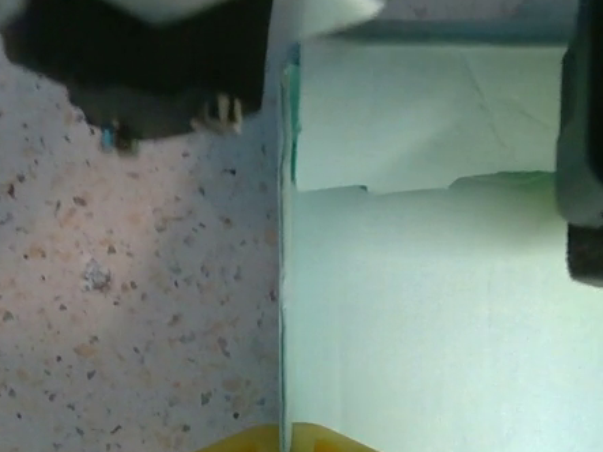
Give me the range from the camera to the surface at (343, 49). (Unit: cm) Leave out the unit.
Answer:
12.0
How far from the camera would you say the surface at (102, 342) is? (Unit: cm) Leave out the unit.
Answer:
12.9
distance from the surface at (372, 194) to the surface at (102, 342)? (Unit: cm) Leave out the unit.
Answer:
7.6
